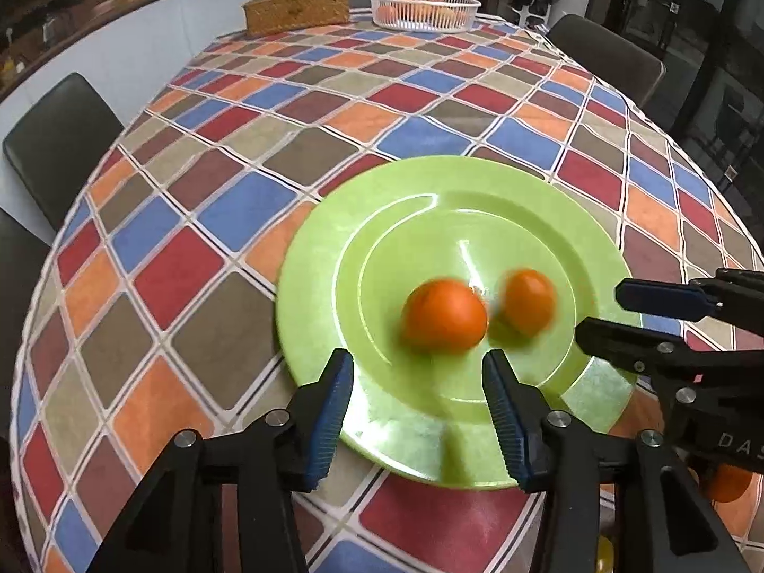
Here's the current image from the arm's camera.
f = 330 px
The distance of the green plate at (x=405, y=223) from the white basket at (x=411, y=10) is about 24.0 in.
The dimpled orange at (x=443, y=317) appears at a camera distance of 5.7 in.
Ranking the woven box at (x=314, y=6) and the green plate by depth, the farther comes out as the woven box.
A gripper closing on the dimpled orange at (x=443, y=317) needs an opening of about 1.6 in.
